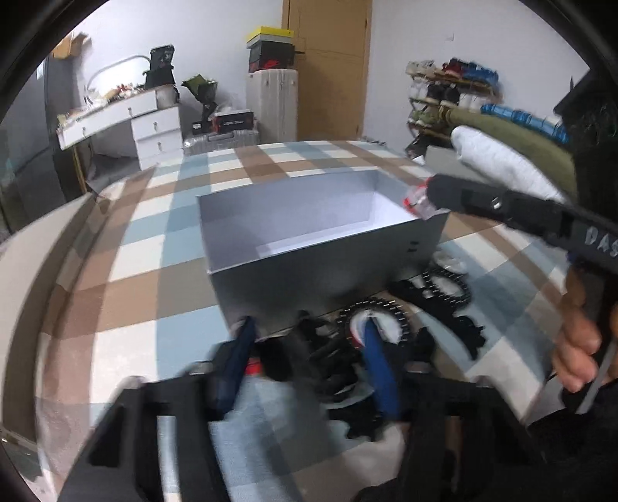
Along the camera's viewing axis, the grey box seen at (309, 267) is 12.8 centimeters out.
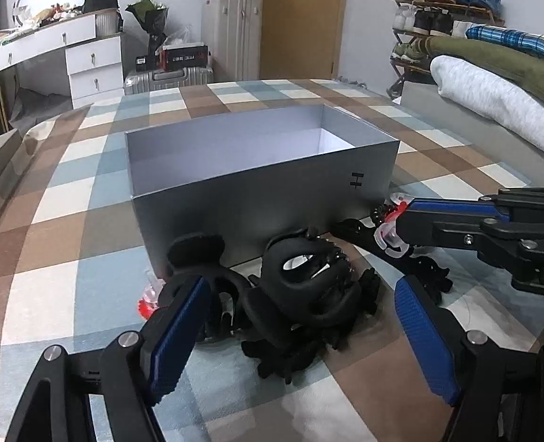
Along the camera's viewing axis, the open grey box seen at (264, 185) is 15.5 centimeters out.
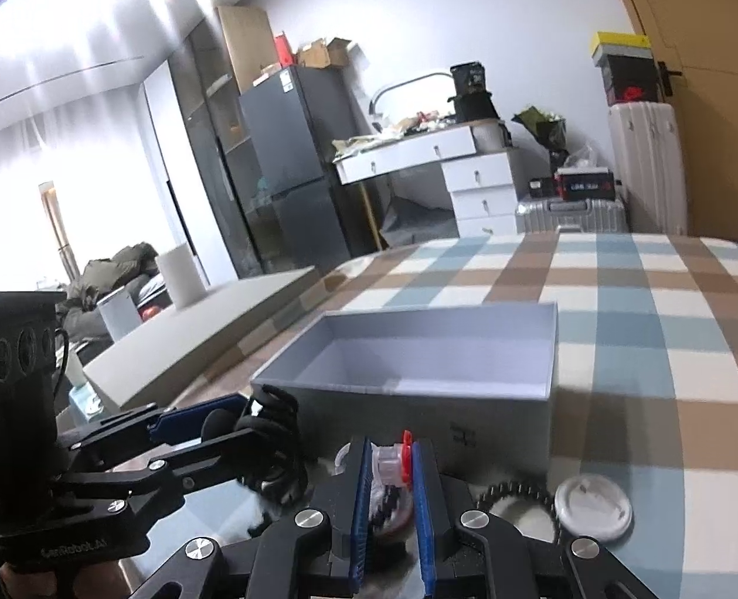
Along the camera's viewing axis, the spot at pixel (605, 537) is 11.0 centimeters out.
